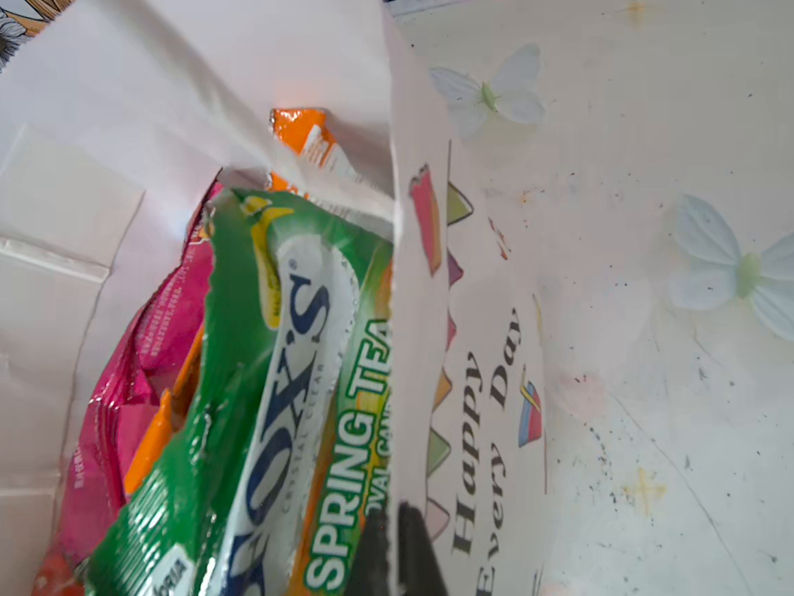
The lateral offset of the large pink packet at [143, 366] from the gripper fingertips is 4 inches to the left.
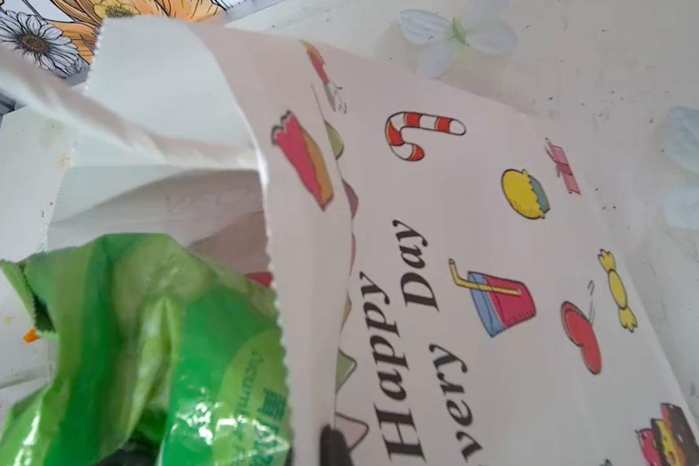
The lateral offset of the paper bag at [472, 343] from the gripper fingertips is 2 inches to the right.
